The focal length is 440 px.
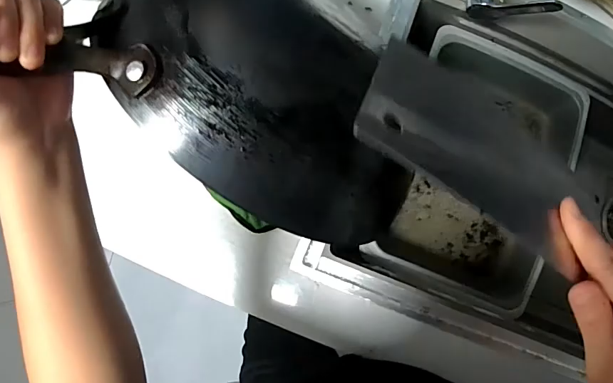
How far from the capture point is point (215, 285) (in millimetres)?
526

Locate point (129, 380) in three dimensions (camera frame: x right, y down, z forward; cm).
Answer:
(-12.4, 13.0, 26.7)

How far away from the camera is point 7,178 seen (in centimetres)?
21.5

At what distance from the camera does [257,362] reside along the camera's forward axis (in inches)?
26.38

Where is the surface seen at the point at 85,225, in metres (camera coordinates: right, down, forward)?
(-0.142, 0.019, 0.256)

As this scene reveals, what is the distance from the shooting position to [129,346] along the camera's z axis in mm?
277

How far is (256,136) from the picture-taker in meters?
0.243

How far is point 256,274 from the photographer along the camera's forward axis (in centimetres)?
52.5

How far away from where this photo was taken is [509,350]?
1.624 ft

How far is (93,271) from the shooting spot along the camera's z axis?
0.835 ft

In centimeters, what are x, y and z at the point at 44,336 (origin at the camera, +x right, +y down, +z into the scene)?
(-17.1, 9.0, 23.7)

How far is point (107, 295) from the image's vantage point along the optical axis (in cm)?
26.6
